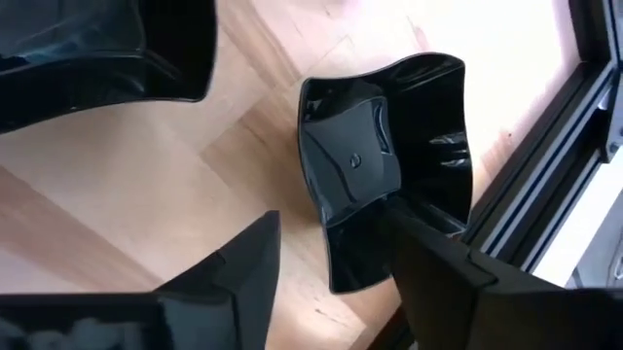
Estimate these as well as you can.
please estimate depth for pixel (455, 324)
around 6.8 centimetres
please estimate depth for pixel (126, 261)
around 11.5 centimetres
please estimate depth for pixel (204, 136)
around 12.1 centimetres
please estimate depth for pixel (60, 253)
around 10.4 centimetres
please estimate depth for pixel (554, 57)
around 23.2 centimetres
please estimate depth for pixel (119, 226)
around 11.2 centimetres
